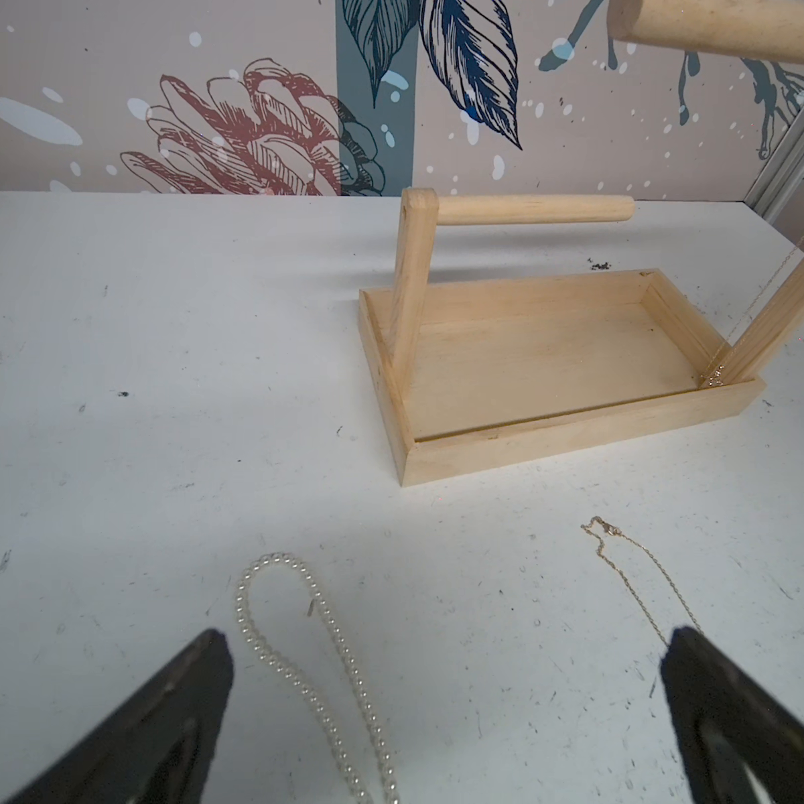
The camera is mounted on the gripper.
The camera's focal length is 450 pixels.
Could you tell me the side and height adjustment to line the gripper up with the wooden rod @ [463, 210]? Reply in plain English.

Approximately 1.0 cm right and 6.0 cm up.

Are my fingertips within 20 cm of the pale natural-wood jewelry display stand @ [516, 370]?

no

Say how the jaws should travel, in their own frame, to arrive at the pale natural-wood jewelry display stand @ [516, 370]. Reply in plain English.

Go 6.1 cm right, 6.8 cm down and 28.5 cm forward.

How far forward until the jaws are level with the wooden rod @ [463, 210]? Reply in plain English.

Still 19.3 cm.

